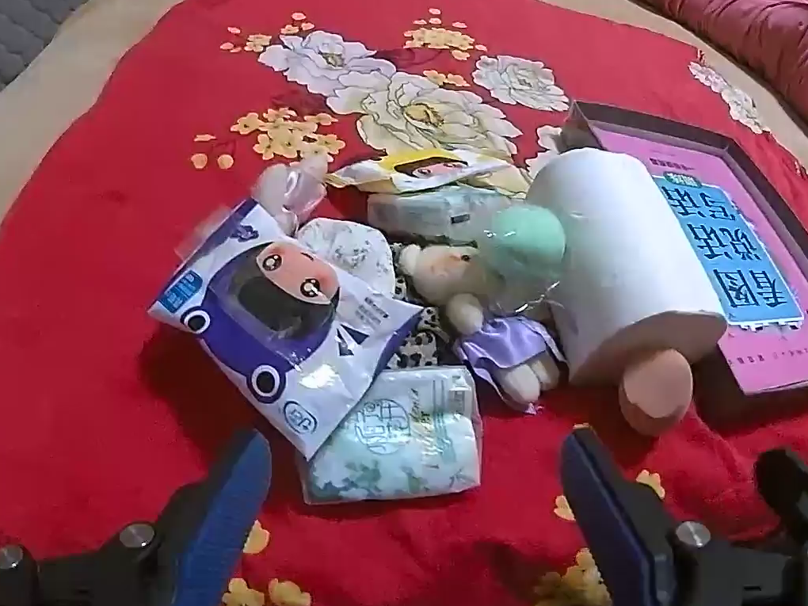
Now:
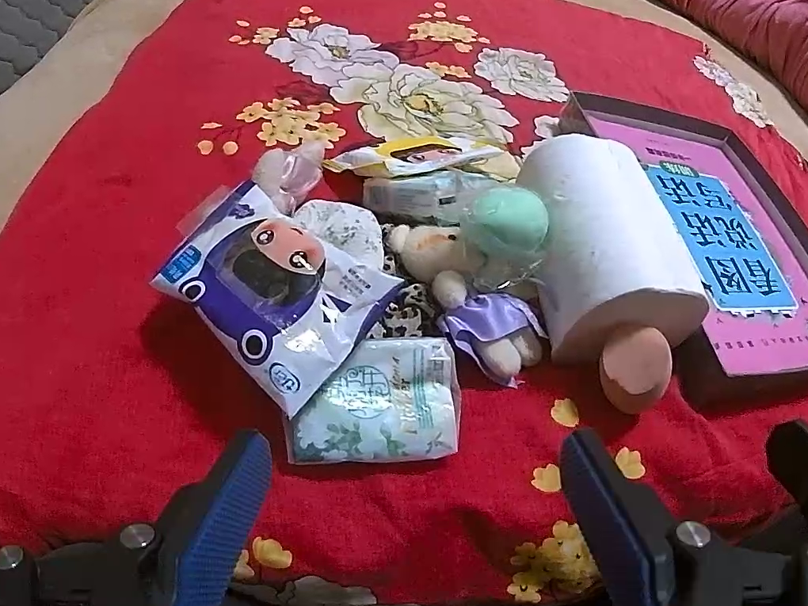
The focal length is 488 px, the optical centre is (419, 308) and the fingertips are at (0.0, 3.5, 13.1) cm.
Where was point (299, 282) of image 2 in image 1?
[313, 313]
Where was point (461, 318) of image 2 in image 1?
[479, 344]
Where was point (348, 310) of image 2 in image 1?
[365, 341]
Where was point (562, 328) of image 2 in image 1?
[582, 352]
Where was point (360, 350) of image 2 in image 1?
[377, 383]
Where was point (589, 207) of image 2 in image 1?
[607, 226]
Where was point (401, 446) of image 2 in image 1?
[422, 481]
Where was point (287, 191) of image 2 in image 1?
[290, 209]
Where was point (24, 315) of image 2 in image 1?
[14, 344]
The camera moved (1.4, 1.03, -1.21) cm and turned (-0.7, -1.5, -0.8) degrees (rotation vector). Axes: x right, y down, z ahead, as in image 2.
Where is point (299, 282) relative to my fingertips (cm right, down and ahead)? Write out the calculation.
Match in image 1: (313, 313)
Lens distortion: small
Without the rotation = (313, 313) rotated by (0.7, 1.5, 0.8) degrees = (326, 306)
Disparity in x = 326 − 299 = 27 px
Pixels from centre = 326 − 419 = -93 px
Depth = (focal length × move right − pixels from centre × move ahead) / disparity = (488 × 1.4 − (-93) × (-1.21)) / 27 = (683.2 − 112.53) / 27 = 570.67 / 27 = 21.1 cm
Right of the camera = (x − centre x) × depth / focal length = (299 − 419) × 21.1 / 488 = -5.2 cm
Down from the camera = (y − centre y) × depth / focal length = (282 − 308) × 21.1 / 488 = -1.1 cm
Offset = (right, down, depth) − fingertips = (-5.2, -1.1, 21.1) − (0.0, 3.5, 13.1) = (-5.2, -4.6, 8.0) cm
Would closing now pinch that exact spot? no
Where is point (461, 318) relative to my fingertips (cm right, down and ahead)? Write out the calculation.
Match in image 1: (479, 344)
Lens distortion: small
Without the rotation = (479, 344) rotated by (0.7, 1.5, 0.8) degrees = (491, 339)
Disparity in x = 491 − 461 = 30 px
Pixels from centre = 491 − 419 = 72 px
Depth = (focal length × move right − pixels from centre × move ahead) / disparity = (488 × 1.4 − 72 × (-1.21)) / 30 = (683.2 − (-87.12)) / 30 = 770.32 / 30 = 25.7 cm
Right of the camera = (x − centre x) × depth / focal length = (461 − 419) × 25.7 / 488 = 2.2 cm
Down from the camera = (y − centre y) × depth / focal length = (318 − 308) × 25.7 / 488 = 0.5 cm
Offset = (right, down, depth) − fingertips = (2.2, 0.5, 25.7) − (0.0, 3.5, 13.1) = (2.2, -3.0, 12.6) cm
Would closing now pinch that exact spot? no
